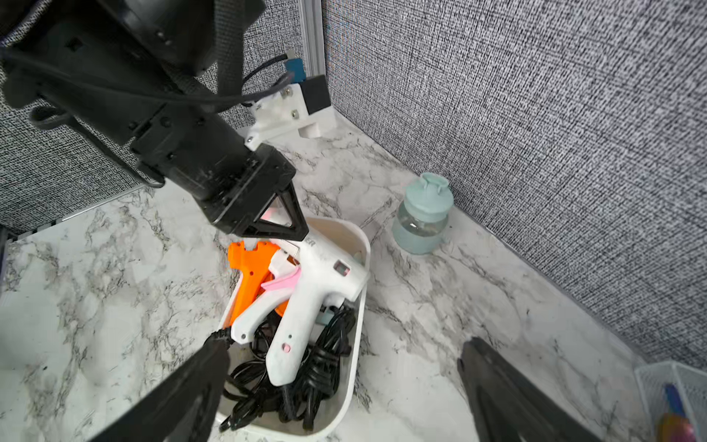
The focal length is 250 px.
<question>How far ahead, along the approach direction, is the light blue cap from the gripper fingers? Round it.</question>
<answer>26cm</answer>
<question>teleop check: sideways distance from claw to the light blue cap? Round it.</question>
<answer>right: 12cm</answer>
